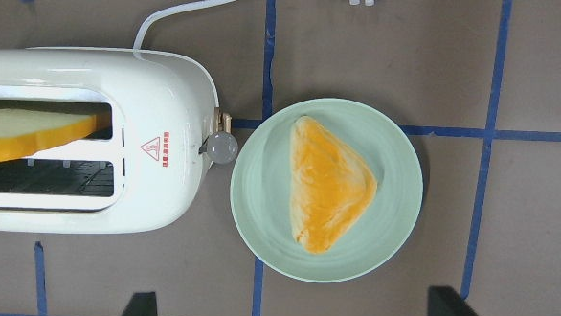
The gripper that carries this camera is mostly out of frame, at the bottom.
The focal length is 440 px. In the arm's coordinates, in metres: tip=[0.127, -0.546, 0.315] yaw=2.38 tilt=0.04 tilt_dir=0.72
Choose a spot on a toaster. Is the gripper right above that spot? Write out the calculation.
Toaster: at (127, 178)
Spot straight below the gripper: (270, 153)
Error right in the picture ≈ -0.105 m
Error up in the picture ≈ 0.010 m, ignoring height (the point only appears below the landing spot because of the viewpoint)
Picture right, in the arm's axes = (cos(yaw), sin(yaw)) = (cos(2.38), sin(2.38)) = (-0.724, 0.690)
Picture up, in the arm's axes = (-sin(yaw), cos(yaw)) = (-0.690, -0.724)
Move = error right × picture right + error up × picture up = -0.105 × (-0.724, 0.690) + 0.010 × (-0.690, -0.724) = (0.069, -0.080) m
Goal = tip + move = (0.127, -0.546) + (0.069, -0.080) = (0.196, -0.626) m
Distance to move = √(0.069² + (-0.080)²) = 0.106 m
Lined up (within 0.02 m)? 0.106 ≥ 0.02, so no
